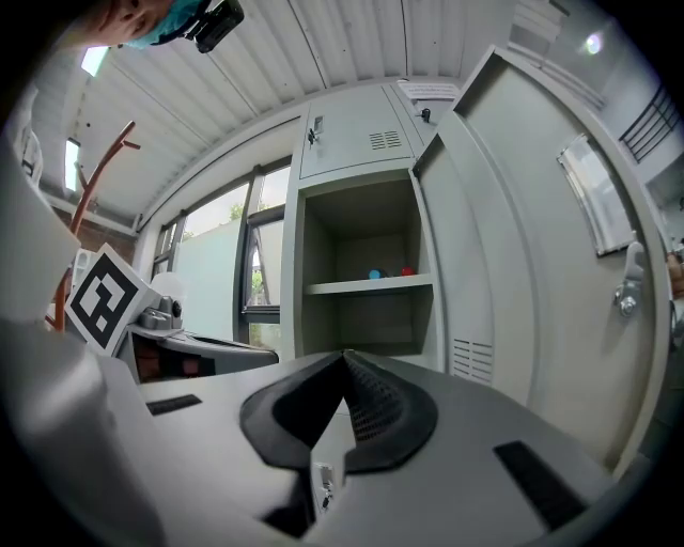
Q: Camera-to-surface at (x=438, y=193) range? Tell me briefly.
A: 0.8 feet, roughly.
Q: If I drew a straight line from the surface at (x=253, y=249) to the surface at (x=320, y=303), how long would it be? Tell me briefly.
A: Looks like 3.9 feet.
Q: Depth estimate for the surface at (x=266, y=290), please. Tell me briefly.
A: Close to 4.1 feet.
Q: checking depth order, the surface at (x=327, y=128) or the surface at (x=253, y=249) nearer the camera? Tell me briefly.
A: The surface at (x=327, y=128) is closer.
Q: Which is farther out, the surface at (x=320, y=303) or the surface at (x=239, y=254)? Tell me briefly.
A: The surface at (x=239, y=254), it's more distant.
